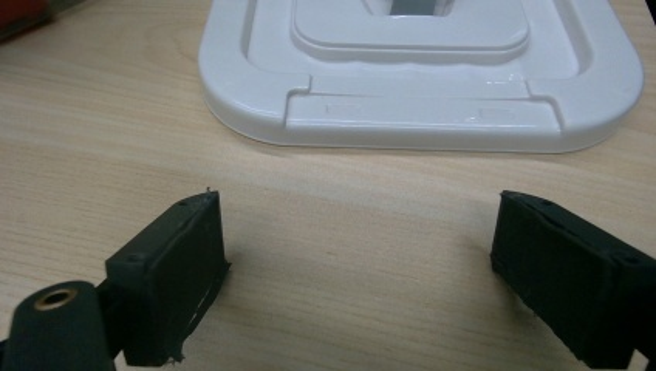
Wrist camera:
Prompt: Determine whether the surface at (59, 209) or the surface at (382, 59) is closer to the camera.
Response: The surface at (59, 209).

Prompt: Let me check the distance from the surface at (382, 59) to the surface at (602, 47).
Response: 3.3 in.

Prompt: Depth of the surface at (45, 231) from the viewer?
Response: 4.2 in.

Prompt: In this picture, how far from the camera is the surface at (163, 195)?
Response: 4.5 in.

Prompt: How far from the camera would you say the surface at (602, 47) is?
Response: 5.0 in.

